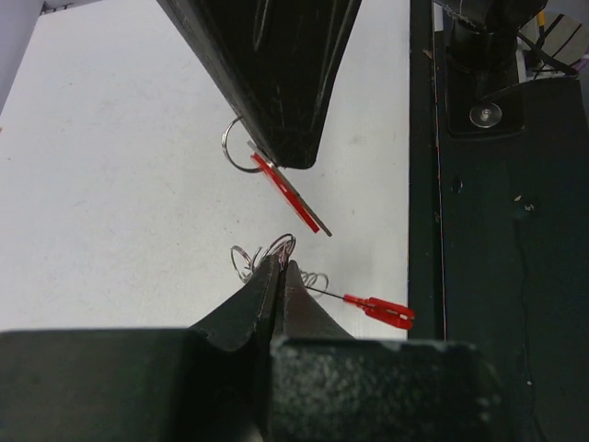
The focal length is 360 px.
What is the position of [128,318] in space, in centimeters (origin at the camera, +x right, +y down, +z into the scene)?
(-19.6, 11.1, 42.9)

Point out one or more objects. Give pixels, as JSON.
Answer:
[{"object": "tiny red-headed silver metal key", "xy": [290, 193]}, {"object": "keyring", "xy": [377, 309]}]

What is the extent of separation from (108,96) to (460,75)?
19.94 inches

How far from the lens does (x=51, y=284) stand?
0.482 metres

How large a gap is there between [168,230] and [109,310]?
12.1cm

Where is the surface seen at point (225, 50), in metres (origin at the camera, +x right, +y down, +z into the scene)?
(-0.017, -0.044, 0.091)

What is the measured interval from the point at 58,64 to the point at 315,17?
0.722 metres

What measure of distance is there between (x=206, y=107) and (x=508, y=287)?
41.7cm

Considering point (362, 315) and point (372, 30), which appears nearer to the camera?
point (362, 315)

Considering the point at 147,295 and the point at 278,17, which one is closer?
the point at 278,17

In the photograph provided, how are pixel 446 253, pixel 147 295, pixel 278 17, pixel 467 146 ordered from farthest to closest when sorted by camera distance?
pixel 147 295 → pixel 467 146 → pixel 446 253 → pixel 278 17

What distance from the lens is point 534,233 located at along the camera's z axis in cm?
32.6

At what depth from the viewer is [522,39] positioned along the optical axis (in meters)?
0.380

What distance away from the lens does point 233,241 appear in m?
0.418

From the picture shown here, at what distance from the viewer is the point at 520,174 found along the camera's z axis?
13.58 inches

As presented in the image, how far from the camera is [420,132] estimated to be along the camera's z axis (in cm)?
39.3

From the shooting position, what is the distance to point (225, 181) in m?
0.447

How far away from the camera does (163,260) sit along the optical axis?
439 mm
